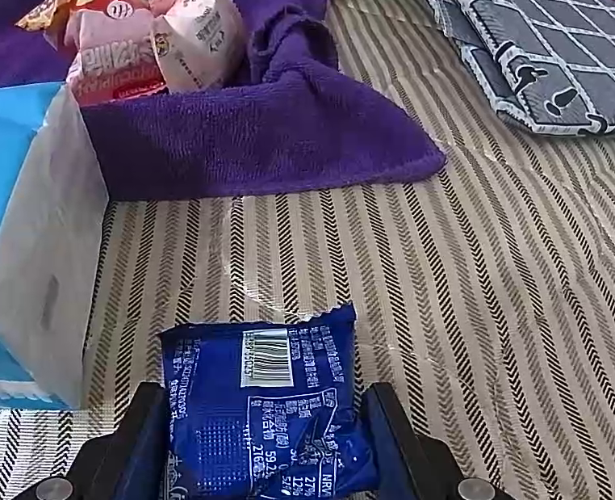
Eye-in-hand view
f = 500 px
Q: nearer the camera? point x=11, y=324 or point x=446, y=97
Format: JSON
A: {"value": "point x=11, y=324"}
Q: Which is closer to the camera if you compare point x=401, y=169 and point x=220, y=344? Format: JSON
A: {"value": "point x=220, y=344"}
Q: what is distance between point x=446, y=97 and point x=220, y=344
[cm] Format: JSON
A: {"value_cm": 17.3}
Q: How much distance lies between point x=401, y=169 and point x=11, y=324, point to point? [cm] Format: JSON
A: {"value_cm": 14.3}
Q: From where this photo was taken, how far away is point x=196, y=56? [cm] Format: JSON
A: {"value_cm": 18.1}
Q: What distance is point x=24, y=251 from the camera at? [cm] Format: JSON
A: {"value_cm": 9.7}
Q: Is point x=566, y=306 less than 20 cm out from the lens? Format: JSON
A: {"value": true}
